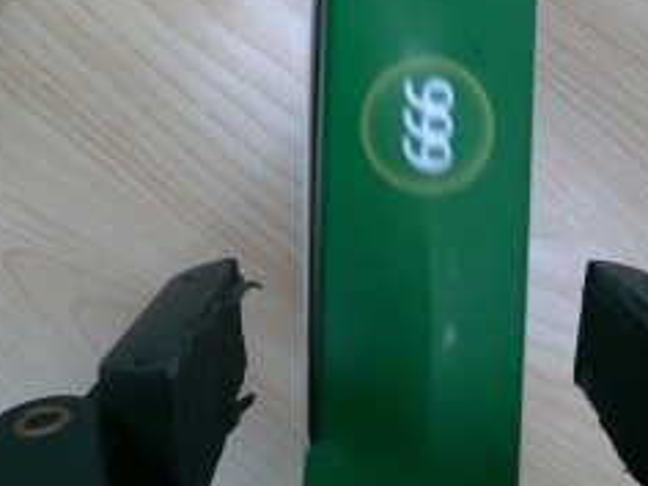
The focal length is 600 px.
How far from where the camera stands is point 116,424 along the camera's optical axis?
7.1 cm

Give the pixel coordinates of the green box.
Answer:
(421,215)

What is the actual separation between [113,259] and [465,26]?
6.52 inches

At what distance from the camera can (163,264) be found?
21.6cm

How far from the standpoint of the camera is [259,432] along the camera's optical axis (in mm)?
212

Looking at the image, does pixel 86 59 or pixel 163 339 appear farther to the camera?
pixel 86 59

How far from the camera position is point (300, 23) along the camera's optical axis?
220mm

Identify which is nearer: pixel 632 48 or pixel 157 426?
pixel 157 426

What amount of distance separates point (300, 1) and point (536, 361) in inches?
6.16

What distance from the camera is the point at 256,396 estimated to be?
213mm

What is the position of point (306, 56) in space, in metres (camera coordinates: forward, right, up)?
(0.219, -0.006, 0.067)

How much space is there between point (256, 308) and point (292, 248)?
0.03m

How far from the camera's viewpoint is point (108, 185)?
0.22 m

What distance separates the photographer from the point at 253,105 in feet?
0.72

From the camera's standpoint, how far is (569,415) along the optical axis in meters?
0.21

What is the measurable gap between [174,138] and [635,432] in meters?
0.18

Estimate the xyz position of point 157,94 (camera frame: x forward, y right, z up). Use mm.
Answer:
(219, -59, 53)
